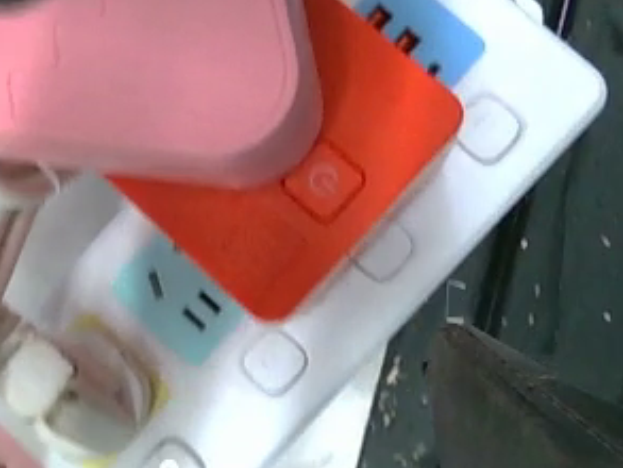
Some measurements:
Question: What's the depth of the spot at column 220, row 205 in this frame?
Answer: 0.166 m.

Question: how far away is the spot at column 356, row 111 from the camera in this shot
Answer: 0.165 m.

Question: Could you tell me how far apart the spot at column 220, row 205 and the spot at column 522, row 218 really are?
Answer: 0.123 m.

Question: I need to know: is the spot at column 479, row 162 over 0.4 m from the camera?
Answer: No.

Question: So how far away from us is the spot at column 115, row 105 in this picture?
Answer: 0.138 m.

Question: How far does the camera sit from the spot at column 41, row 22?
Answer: 0.140 m.

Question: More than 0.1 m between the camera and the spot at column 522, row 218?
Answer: Yes.

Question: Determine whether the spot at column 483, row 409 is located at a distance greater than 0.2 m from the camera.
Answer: No.

